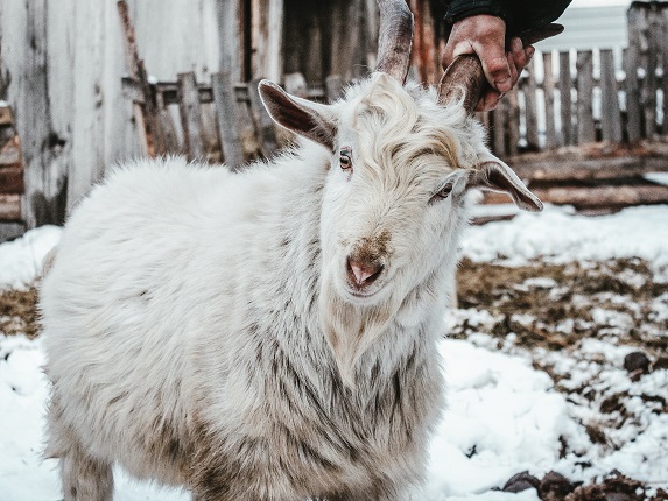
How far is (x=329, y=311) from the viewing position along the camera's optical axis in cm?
283

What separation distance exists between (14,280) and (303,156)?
4387 mm

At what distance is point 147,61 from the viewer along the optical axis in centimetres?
874

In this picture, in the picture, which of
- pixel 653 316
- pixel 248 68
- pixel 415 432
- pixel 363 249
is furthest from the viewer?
pixel 248 68

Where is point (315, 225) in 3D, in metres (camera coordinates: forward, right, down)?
(3.02, -0.07, -0.09)

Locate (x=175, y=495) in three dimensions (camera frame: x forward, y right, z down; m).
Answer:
(4.03, -0.76, 1.18)

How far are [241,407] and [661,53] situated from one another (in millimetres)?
11551

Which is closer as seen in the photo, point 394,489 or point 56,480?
point 394,489

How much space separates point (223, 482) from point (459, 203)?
129 centimetres

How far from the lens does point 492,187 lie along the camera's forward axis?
307 cm

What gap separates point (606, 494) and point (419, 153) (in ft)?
6.71

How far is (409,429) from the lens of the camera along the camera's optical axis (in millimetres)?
3034

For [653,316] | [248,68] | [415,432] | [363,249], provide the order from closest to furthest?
1. [363,249]
2. [415,432]
3. [653,316]
4. [248,68]

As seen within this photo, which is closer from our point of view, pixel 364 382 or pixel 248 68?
pixel 364 382

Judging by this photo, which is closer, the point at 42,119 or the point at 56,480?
the point at 56,480

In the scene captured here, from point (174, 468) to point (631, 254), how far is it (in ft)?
22.6

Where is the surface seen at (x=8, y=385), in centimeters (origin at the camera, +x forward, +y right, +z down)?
(491, -190, 79)

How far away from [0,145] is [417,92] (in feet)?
19.7

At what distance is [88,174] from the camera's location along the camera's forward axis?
8.40 meters

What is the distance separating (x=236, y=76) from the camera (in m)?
9.58

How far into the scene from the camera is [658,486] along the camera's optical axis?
3933 millimetres

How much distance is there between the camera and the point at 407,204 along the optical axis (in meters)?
2.69

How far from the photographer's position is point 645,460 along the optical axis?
4250 mm
